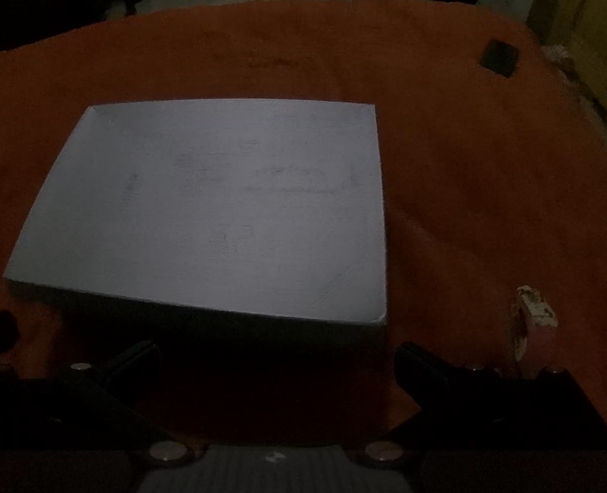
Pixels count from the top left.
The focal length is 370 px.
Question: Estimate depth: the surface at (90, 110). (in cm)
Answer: 42.4cm

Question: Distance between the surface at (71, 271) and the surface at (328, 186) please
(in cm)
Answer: 26.6cm

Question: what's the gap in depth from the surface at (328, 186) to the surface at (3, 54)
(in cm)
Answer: 44.6cm

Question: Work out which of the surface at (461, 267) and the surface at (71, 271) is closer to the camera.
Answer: the surface at (71, 271)

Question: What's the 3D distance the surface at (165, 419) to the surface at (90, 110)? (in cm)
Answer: 41.1cm

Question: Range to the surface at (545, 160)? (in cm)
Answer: 53.9cm

